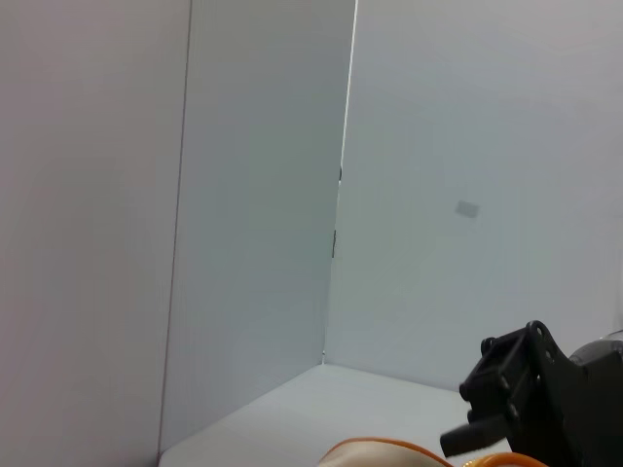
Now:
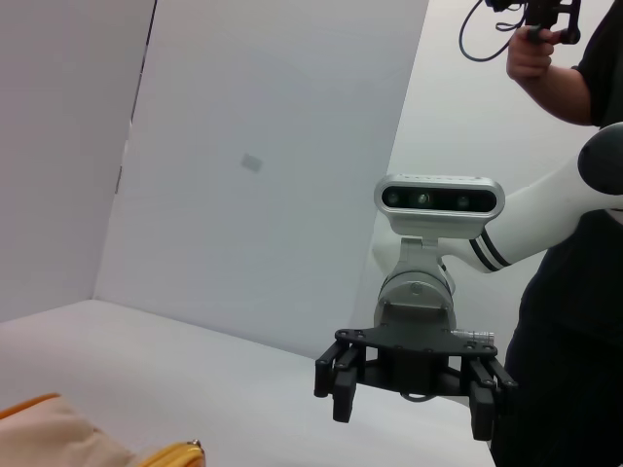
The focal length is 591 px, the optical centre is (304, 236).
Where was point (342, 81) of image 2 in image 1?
[560, 107]
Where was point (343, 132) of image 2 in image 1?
[569, 162]
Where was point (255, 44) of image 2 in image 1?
[456, 86]
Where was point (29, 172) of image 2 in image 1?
[264, 254]
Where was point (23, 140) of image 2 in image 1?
[258, 225]
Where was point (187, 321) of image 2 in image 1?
[418, 381]
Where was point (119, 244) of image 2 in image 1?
[340, 306]
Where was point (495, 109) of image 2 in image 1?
out of view
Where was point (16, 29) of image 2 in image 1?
[245, 126]
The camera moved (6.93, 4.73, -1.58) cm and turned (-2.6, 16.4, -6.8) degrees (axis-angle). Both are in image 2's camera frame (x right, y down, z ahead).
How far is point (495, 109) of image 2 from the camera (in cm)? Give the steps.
Match in image 1: out of view, so can't triangulate
Depth ~ 167.8 cm
